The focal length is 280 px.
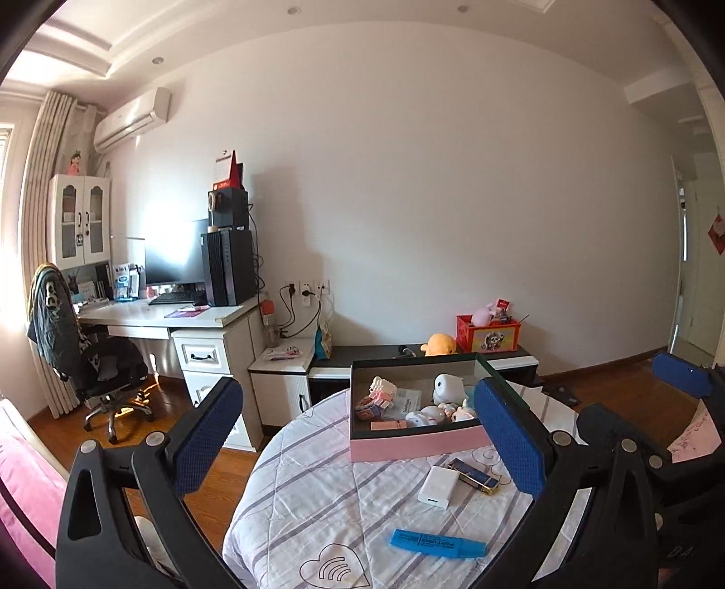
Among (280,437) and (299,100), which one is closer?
(280,437)

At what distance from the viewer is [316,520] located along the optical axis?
0.24 m

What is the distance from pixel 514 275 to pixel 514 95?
1225mm

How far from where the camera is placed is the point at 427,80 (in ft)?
4.22

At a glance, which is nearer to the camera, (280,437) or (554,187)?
(280,437)

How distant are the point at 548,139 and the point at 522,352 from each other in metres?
1.41

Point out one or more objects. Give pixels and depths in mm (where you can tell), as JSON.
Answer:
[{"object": "white block", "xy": [437, 486], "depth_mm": 273}, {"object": "low dark cabinet", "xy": [362, 353], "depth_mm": 1499}, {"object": "pink-sided box", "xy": [417, 442], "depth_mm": 347}, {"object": "blue highlighter", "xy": [437, 543]}, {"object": "white desk", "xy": [181, 323], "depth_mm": 1066}, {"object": "office chair", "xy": [91, 362]}]

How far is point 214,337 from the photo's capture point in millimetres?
1057

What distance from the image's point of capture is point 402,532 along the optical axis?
21.8cm

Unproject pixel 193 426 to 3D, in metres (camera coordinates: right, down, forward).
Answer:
(-0.051, 0.041, 0.071)

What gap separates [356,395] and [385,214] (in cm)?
115.9

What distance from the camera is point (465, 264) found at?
149.0 centimetres

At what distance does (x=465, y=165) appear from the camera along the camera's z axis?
138.6 cm

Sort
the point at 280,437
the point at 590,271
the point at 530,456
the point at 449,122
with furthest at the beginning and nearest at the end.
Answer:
the point at 590,271, the point at 449,122, the point at 280,437, the point at 530,456

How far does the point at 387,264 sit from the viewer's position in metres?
1.51

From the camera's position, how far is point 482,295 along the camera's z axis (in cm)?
151.7

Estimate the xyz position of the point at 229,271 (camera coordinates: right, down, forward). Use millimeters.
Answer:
(-596, -126, 1216)

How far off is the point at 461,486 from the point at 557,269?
5.613 feet
